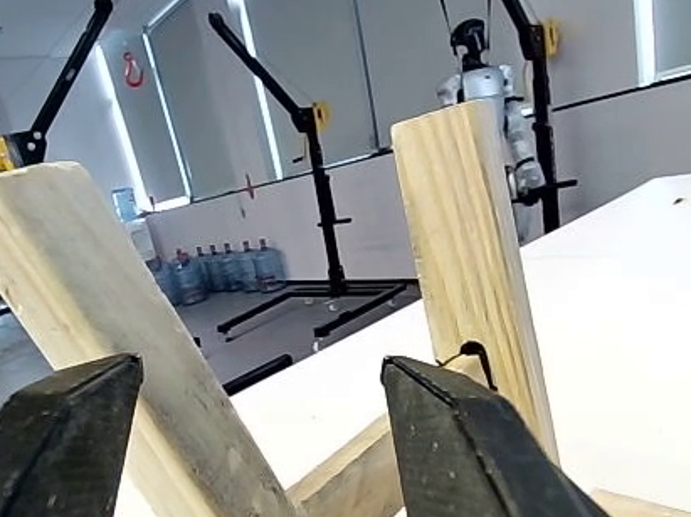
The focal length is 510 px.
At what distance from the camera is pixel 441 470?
73mm

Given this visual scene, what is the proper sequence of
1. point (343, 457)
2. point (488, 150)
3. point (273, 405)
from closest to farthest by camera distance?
point (343, 457) < point (488, 150) < point (273, 405)

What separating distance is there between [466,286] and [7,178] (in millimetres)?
167

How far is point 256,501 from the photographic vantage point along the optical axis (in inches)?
4.27

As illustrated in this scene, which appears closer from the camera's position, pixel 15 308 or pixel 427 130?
pixel 15 308

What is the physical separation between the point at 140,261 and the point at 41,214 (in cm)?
2.1

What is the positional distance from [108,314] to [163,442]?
0.096 ft

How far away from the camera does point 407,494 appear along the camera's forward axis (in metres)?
0.089

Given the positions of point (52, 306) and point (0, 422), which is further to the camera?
point (52, 306)

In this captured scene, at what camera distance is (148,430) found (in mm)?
99

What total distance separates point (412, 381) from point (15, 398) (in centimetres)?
6.2

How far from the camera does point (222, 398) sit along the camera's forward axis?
0.110 meters

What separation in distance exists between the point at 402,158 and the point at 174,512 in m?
0.165

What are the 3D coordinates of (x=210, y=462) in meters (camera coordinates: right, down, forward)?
(-0.029, 0.044, 0.104)

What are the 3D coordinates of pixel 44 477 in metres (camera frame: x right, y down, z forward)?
(-0.036, 0.026, 0.055)

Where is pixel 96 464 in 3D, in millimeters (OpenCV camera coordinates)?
(-37, 31, 70)

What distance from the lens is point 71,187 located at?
100 millimetres

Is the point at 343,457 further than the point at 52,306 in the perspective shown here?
Yes

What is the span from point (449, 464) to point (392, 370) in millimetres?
30

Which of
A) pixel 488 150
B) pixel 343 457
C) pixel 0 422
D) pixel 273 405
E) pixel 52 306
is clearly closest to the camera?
pixel 0 422

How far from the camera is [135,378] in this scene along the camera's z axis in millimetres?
87

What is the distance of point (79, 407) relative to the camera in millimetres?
67

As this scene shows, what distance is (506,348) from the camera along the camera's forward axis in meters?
0.209
